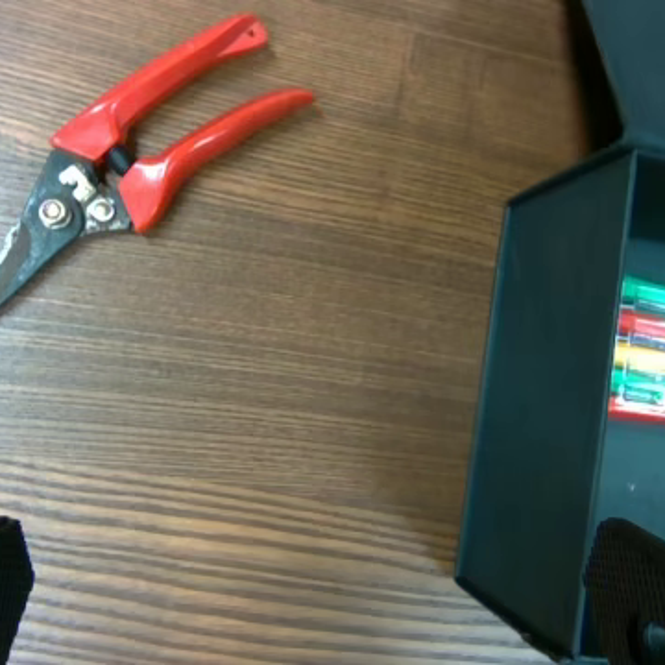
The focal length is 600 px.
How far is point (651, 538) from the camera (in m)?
0.082
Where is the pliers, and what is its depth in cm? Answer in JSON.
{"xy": [104, 193], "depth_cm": 23.8}
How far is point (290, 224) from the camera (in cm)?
26.5
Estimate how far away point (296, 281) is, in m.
0.264
